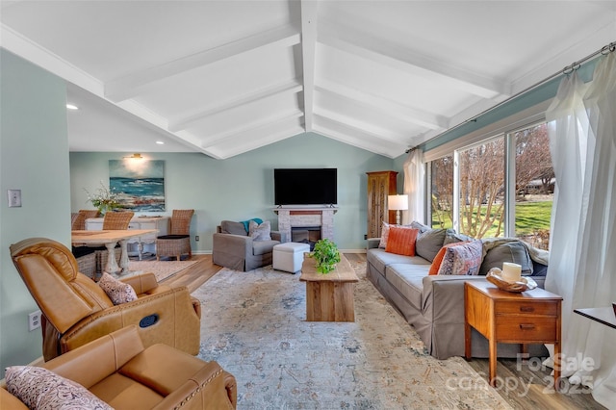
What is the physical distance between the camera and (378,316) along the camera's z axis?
266cm

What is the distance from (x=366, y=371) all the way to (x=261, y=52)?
2.95 m

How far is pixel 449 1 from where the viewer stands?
1666 mm

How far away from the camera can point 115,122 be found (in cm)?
361

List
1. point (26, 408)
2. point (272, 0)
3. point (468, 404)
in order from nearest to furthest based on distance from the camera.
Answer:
1. point (26, 408)
2. point (468, 404)
3. point (272, 0)

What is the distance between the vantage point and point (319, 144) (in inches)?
232

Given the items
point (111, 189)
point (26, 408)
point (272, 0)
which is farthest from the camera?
point (111, 189)

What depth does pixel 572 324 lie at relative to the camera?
5.66ft

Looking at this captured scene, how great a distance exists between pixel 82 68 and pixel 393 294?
3709 mm

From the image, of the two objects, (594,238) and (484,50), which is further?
(484,50)

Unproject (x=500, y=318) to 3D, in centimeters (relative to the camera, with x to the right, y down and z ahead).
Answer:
(127, 74, 164)

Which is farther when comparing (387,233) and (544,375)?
(387,233)

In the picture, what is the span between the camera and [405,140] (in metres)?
4.90

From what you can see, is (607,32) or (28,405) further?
(607,32)

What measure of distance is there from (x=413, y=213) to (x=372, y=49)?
325 centimetres

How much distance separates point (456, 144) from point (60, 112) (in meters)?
4.42

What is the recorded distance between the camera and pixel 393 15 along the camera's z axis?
191 cm

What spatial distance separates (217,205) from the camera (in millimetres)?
5902

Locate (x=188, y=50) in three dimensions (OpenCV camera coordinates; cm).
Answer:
(-106, -136, 221)

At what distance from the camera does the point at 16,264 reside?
4.18 feet

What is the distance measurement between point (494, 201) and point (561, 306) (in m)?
1.64

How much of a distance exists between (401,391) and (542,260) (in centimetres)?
161

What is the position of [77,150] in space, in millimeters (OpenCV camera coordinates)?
(-5144, -1213, 5570)
